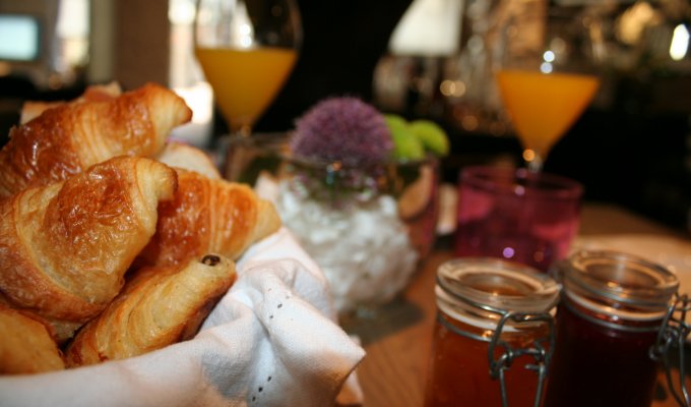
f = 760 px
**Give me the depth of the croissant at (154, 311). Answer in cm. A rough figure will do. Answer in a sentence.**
The croissant at (154, 311) appears at a camera distance of 31 centimeters.

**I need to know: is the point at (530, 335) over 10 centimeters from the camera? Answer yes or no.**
Yes

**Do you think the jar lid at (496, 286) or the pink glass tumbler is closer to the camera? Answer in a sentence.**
Out of the jar lid at (496, 286) and the pink glass tumbler, closest to the camera is the jar lid.

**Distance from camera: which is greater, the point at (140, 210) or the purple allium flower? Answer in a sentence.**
Between the purple allium flower and the point at (140, 210), the one that lies farther from the camera is the purple allium flower.

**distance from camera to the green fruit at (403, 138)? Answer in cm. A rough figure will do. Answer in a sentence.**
Seen from the camera, the green fruit at (403, 138) lies at a depth of 48 centimeters.

